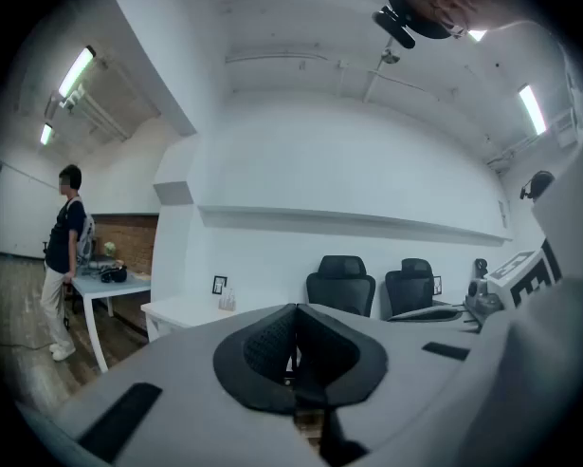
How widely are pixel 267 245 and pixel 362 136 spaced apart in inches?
56.58

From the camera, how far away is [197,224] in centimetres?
110.5

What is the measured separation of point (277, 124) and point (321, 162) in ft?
2.053

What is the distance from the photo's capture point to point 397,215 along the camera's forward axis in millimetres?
1065

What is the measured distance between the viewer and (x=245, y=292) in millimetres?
1108

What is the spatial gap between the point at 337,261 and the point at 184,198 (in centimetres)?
134.7

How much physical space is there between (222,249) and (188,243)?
0.286 m

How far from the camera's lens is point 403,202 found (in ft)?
3.568

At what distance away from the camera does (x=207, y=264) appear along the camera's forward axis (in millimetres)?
1150

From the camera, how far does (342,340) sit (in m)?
0.059

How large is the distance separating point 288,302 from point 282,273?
9.37 inches

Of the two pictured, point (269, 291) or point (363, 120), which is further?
point (363, 120)

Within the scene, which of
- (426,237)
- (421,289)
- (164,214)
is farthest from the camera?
(426,237)

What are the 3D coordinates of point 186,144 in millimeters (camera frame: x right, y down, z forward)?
(-941, -789, 997)

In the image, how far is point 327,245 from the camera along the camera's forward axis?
1.180 m

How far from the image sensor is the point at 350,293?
0.976 meters

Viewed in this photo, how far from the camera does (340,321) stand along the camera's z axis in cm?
7.5

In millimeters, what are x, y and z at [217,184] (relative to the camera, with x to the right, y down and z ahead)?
(-626, -413, 1107)

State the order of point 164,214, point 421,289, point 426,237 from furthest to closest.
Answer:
point 426,237 → point 164,214 → point 421,289

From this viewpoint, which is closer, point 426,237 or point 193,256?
point 193,256

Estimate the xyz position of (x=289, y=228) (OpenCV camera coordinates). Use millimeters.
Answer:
(-16, -44, 1208)

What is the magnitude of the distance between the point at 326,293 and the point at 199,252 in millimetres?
1114

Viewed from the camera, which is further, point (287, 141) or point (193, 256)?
point (287, 141)
